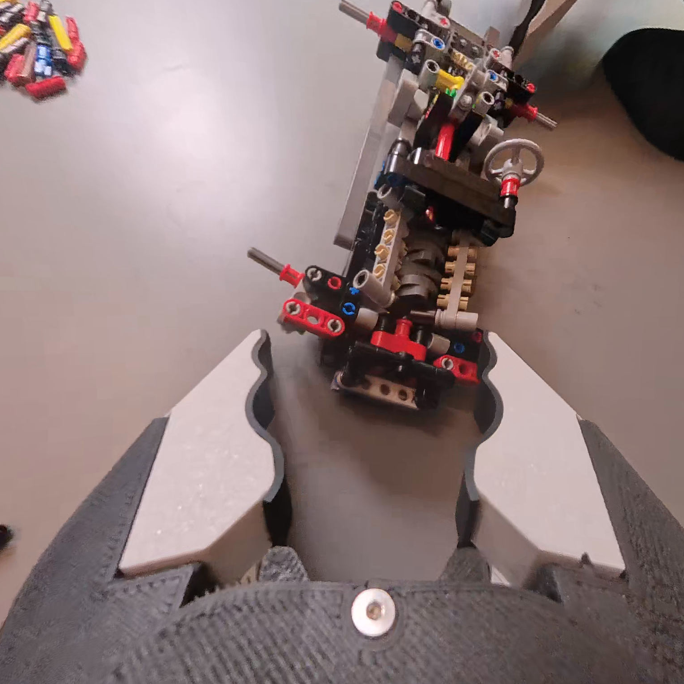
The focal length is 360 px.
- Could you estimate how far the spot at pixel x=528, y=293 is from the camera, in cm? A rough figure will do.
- 20 cm.
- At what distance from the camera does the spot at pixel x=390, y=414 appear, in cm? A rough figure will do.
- 16 cm.
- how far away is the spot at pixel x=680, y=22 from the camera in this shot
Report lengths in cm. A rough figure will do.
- 34 cm.
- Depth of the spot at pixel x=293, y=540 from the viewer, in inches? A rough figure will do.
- 5 in.
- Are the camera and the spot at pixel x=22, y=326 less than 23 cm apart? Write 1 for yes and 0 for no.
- 1
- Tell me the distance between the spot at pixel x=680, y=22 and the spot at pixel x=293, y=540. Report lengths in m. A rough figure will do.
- 0.56 m.
